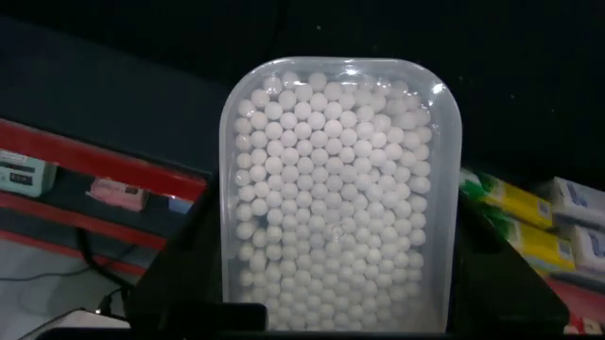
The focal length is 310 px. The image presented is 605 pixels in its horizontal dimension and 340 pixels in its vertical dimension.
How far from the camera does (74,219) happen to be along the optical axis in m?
0.721

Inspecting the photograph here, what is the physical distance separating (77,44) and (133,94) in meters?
0.109

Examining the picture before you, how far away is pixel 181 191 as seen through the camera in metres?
0.363

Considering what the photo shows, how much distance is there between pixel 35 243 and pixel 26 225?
0.088 metres

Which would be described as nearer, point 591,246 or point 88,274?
point 591,246

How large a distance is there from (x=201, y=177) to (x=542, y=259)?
0.397 meters

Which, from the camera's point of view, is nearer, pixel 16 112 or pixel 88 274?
pixel 16 112

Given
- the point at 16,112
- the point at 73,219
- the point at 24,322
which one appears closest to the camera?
the point at 16,112

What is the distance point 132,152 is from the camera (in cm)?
34.8

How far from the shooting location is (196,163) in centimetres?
35.6

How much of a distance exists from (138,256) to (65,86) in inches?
32.90

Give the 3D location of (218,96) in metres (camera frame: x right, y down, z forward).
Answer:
(-0.109, -0.096, 0.411)

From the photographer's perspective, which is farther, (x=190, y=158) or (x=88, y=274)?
(x=88, y=274)

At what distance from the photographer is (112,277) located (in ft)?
3.416

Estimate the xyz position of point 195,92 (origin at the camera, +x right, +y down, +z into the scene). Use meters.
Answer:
(-0.138, -0.101, 0.406)

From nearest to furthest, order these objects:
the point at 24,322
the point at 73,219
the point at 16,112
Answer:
1. the point at 16,112
2. the point at 73,219
3. the point at 24,322

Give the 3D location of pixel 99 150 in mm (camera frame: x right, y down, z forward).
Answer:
(-224, -21, 344)

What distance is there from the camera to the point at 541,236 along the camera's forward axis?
13.97 inches

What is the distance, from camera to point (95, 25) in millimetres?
414

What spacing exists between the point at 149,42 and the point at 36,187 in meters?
0.503

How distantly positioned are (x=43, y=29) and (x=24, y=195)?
46.8 cm

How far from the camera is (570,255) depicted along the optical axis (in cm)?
35.3

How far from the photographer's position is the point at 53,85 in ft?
1.206
